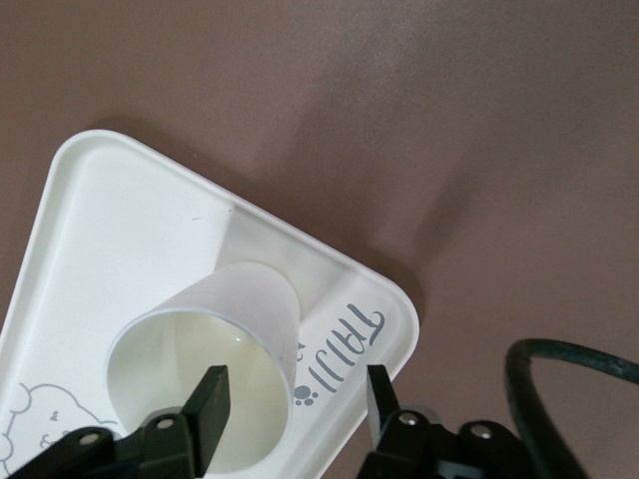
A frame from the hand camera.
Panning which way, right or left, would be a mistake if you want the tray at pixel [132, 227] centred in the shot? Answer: right
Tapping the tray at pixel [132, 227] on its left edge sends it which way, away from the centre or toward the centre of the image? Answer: toward the centre
